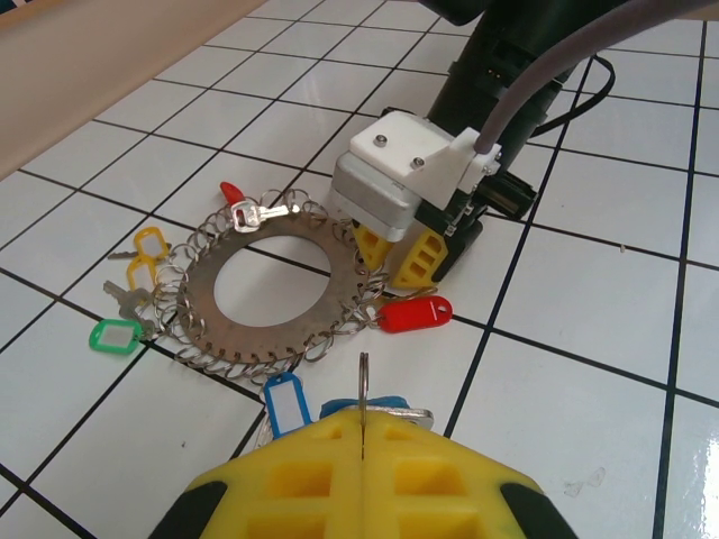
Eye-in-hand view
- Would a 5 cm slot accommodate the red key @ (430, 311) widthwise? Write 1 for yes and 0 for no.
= 1
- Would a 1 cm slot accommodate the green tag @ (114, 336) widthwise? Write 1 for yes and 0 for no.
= 0
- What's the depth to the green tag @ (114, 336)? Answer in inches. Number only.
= 11.9
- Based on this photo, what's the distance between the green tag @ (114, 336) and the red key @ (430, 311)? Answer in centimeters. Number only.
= 21.5
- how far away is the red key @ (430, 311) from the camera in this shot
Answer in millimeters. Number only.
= 282
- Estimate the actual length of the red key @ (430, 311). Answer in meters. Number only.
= 0.048
